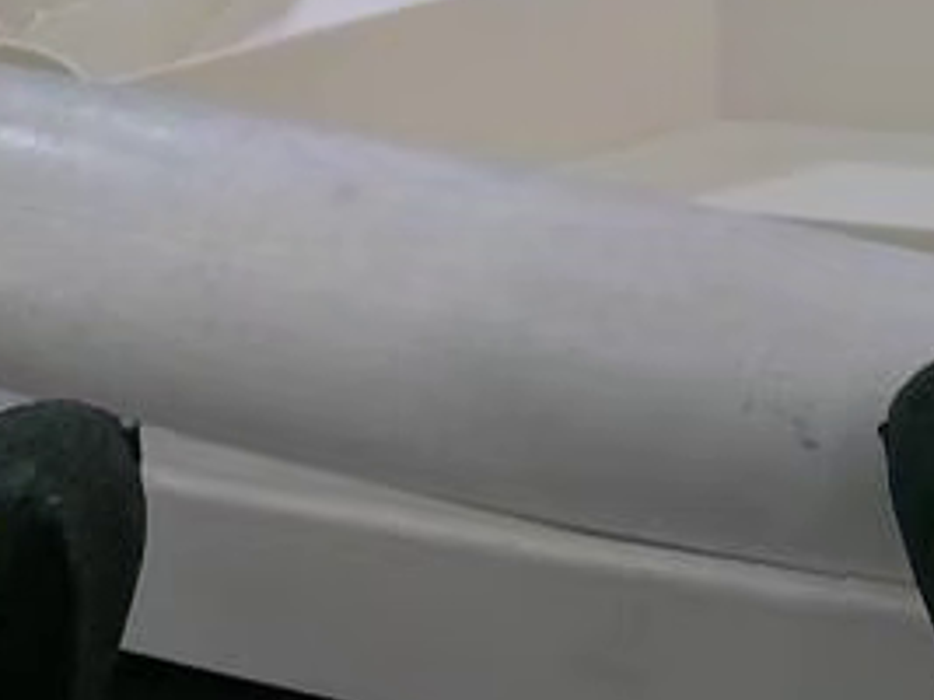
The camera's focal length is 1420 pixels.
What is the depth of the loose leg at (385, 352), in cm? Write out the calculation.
Physical span ≈ 3.1 cm
Edges: (357, 476), (430, 155)
Apparent span = √((430 − 357)² + (476 − 155)²) = 329 px
Distance from the camera = focal length × physical span ÷ apparent span = 1420 × 3.1 ÷ 329 = 13.4 cm
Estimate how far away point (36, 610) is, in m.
0.077
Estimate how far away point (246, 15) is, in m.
0.278
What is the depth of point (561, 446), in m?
0.120
